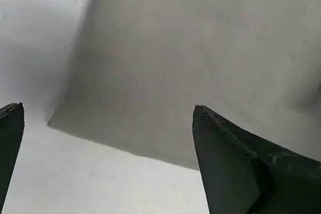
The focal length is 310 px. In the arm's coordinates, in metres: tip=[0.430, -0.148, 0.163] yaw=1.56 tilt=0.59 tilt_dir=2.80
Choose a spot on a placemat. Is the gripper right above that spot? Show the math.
Placemat: pixel (225, 4)
Spot straight below the gripper: (79, 44)
Gap right in the picture ≈ 0.138 m
Gap up in the picture ≈ 0.035 m
Picture right, in the arm's axes = (cos(yaw), sin(yaw)) = (cos(1.56), sin(1.56)) = (0.011, 1.000)
Picture up, in the arm's axes = (-sin(yaw), cos(yaw)) = (-1.000, 0.011)
Move = gap right * picture right + gap up * picture up = 0.138 * (0.011, 1.000) + 0.035 * (-1.000, 0.011) = (-0.033, 0.138) m
Goal = tip + move = (0.430, -0.148) + (-0.033, 0.138) = (0.397, -0.010) m
Distance to move = sqrt((-0.033)^2 + 0.138^2) = 0.142 m
Lined up (within 0.02 m)? 0.142 >= 0.02, so no
